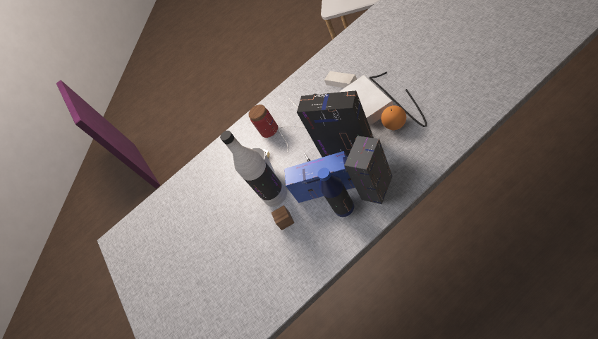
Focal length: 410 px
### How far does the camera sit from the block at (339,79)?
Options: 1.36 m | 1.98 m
1.36 m

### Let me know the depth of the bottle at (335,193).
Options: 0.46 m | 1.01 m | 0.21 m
1.01 m

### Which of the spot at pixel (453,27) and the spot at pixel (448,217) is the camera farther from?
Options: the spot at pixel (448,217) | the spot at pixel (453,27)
the spot at pixel (448,217)

